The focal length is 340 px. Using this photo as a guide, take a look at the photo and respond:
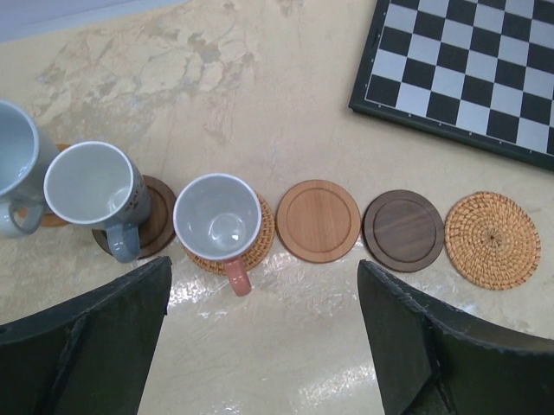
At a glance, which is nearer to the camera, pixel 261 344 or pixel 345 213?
pixel 261 344

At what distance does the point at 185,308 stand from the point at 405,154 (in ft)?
0.96

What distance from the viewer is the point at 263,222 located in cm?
35.2

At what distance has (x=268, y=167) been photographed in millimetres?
374

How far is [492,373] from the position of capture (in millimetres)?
56

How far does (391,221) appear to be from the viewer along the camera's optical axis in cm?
36.0

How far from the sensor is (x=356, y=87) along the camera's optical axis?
1.247ft

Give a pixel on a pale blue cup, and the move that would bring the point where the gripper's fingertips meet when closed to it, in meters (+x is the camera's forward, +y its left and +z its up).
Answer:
(13,169), offset (0.164, 0.244, 0.063)

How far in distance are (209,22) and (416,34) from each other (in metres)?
0.25

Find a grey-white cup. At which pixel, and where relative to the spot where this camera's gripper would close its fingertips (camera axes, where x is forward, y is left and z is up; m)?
(92, 185), offset (0.154, 0.164, 0.047)

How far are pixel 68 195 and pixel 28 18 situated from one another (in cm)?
28.2

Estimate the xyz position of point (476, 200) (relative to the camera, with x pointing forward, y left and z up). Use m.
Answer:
(0.373, -0.216, 0.011)

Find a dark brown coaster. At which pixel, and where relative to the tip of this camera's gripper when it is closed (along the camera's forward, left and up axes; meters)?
(159,220), offset (0.197, 0.118, 0.013)

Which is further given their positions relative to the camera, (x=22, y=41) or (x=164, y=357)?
(x=22, y=41)

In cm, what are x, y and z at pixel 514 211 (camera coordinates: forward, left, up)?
(37.2, -25.8, -0.1)

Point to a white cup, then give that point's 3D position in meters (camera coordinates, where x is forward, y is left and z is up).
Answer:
(216,220), at (0.342, 0.066, -0.011)

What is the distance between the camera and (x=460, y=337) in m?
0.07

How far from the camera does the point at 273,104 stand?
39.3 centimetres

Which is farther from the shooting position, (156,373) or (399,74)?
(399,74)

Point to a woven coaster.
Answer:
(260, 246)

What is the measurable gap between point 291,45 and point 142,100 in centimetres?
19.0

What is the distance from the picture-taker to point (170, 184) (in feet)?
1.19
